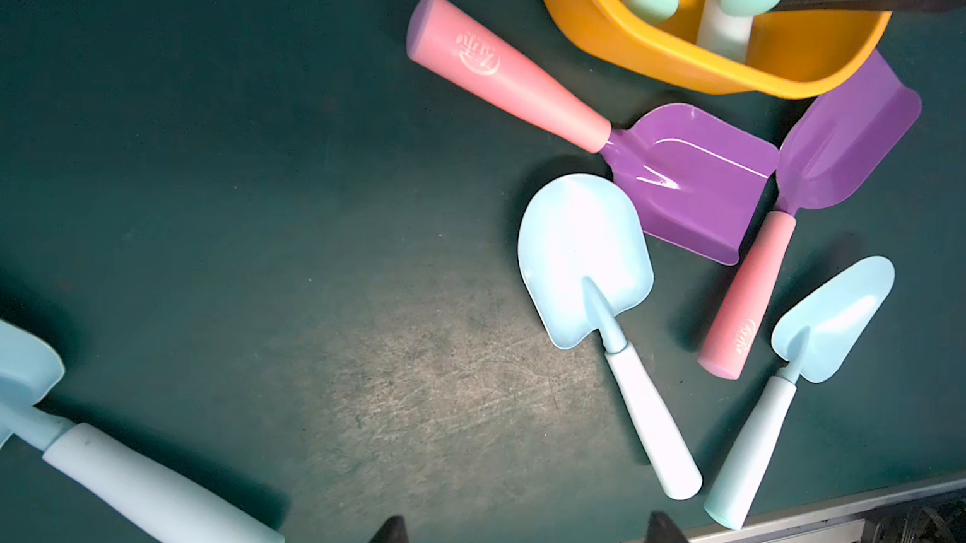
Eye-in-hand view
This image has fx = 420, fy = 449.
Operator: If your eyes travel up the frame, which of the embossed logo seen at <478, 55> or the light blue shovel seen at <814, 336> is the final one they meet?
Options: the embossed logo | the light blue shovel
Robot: the embossed logo
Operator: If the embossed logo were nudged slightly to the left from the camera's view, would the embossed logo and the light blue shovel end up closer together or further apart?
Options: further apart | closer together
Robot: further apart
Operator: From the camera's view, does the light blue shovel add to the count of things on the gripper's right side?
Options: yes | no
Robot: yes
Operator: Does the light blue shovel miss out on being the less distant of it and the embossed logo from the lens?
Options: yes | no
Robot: yes
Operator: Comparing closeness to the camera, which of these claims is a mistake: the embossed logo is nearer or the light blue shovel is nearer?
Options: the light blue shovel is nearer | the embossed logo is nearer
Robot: the light blue shovel is nearer
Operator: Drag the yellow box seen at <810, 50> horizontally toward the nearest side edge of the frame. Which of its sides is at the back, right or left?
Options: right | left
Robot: left
